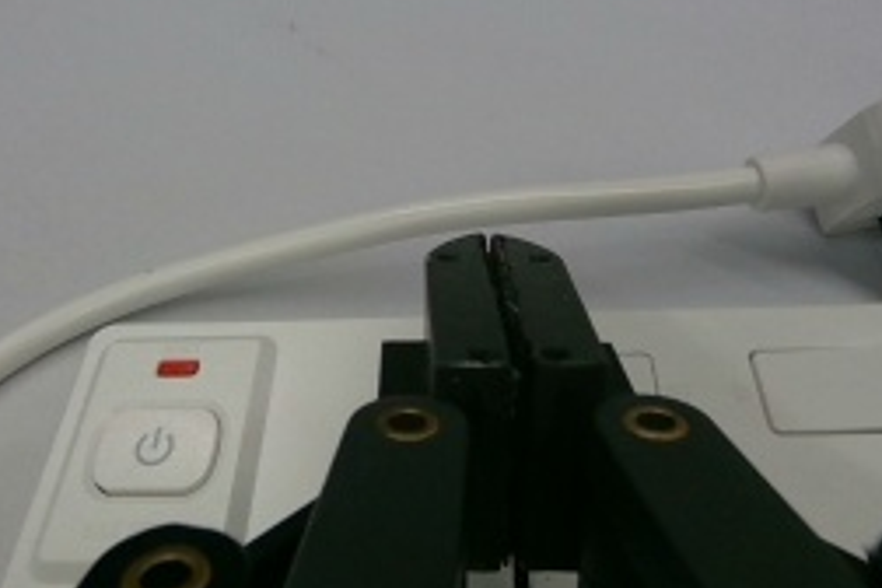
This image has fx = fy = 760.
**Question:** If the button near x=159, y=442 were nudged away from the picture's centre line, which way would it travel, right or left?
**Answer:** left

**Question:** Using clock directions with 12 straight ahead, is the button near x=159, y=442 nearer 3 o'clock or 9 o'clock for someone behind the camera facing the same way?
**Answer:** 9 o'clock

